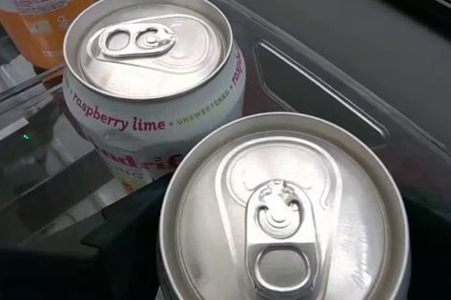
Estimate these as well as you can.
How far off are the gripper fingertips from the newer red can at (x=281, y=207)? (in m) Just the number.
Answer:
0.031
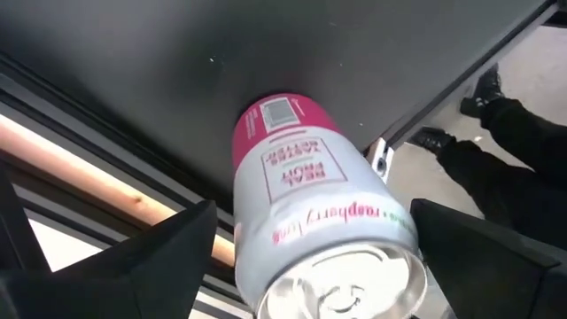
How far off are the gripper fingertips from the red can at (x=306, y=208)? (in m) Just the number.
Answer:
0.024
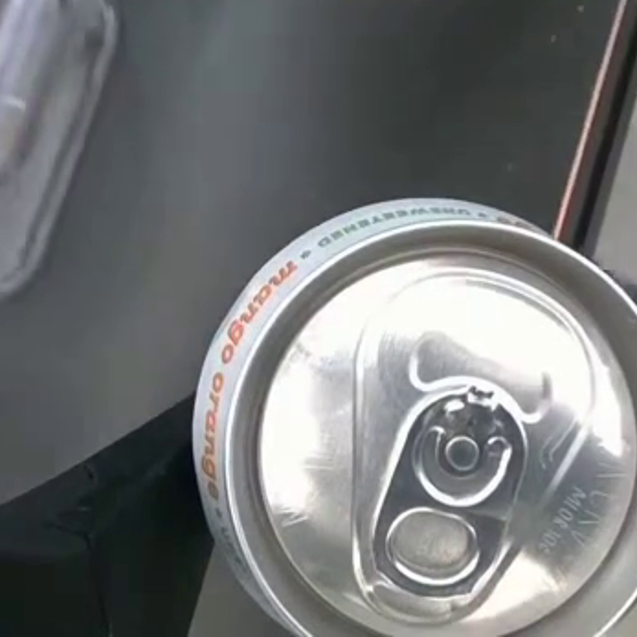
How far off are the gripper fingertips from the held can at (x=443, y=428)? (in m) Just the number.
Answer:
0.042
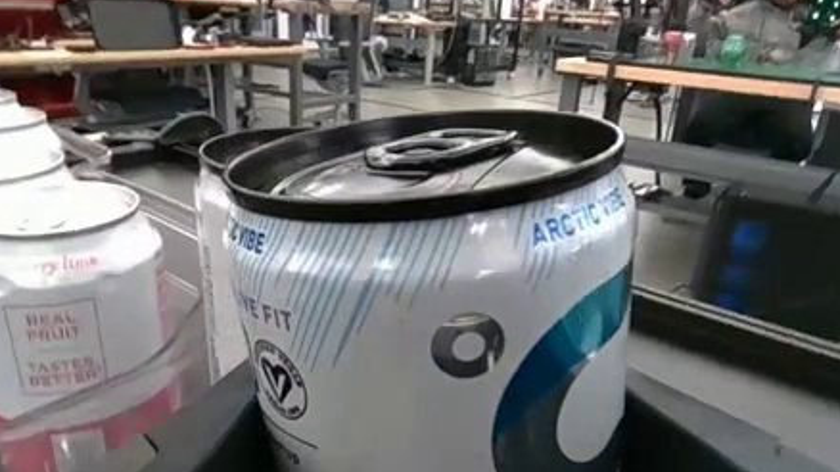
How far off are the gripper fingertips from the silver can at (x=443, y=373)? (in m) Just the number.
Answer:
0.041
